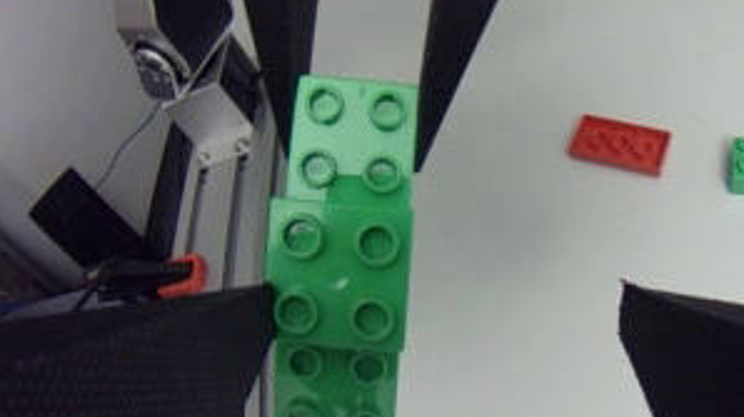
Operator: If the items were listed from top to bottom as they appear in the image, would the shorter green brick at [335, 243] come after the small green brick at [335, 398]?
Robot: No.
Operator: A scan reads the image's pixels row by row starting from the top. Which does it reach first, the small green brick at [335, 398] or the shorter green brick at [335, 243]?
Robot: The shorter green brick.
